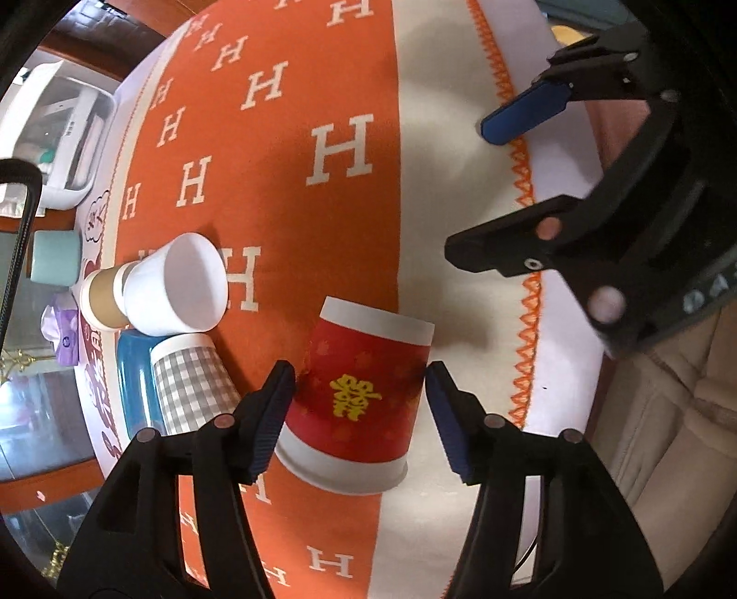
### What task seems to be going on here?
Picking up or placing a cup

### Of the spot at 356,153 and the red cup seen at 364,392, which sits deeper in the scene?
the spot at 356,153

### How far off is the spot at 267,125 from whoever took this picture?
about 189 millimetres

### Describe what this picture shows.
Black grippers reach over a table covered with an orange and cream cloth printed with white letter H shapes, with several cups and other items on it.

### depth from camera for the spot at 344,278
about 167 millimetres

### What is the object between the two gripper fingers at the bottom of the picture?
It is a red and white paper cup with a yellow character on it.

